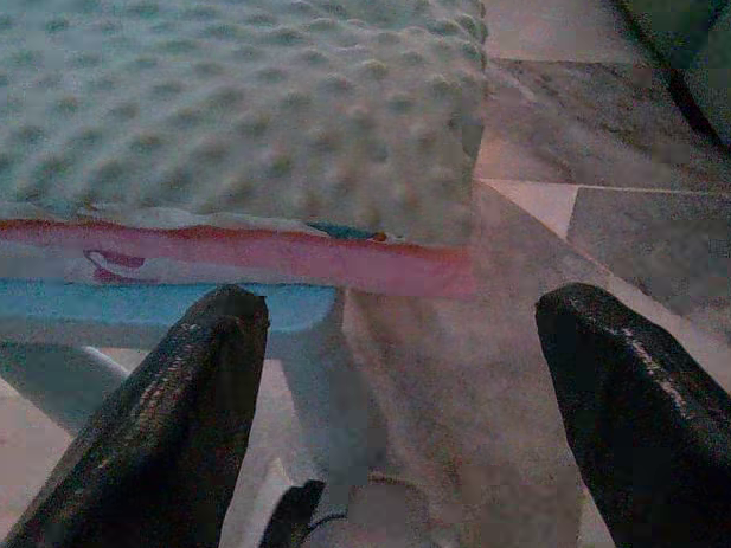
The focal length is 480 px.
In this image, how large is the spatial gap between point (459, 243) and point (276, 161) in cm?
7.6

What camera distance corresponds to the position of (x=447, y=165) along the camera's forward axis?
6.97 inches

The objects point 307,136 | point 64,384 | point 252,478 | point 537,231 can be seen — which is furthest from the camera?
point 537,231

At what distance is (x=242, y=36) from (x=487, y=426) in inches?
18.32

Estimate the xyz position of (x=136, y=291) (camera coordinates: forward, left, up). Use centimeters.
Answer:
(26.1, 12.4, -1.0)

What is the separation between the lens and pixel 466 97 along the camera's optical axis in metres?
0.187

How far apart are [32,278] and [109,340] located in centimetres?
5.3

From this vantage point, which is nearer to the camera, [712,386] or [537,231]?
[712,386]

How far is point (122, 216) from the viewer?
0.613 ft

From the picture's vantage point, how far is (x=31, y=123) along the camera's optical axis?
182 millimetres

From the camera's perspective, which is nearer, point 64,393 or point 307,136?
point 307,136

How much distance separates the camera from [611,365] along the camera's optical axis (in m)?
0.073

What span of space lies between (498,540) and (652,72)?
0.811 m

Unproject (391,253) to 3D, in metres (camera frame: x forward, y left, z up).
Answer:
(0.201, -0.011, 0.008)

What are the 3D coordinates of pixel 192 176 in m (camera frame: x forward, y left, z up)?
(0.175, 0.063, 0.035)

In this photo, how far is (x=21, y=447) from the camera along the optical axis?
53.2cm

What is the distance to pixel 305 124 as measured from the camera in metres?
0.173

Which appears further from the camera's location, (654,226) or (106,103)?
(654,226)

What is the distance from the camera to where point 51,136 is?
0.592ft

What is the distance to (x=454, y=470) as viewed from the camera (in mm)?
502

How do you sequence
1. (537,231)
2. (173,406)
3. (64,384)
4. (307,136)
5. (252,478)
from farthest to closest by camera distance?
1. (537,231)
2. (252,478)
3. (64,384)
4. (307,136)
5. (173,406)

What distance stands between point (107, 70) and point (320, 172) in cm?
9.5

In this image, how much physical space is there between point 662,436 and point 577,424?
0.023 m
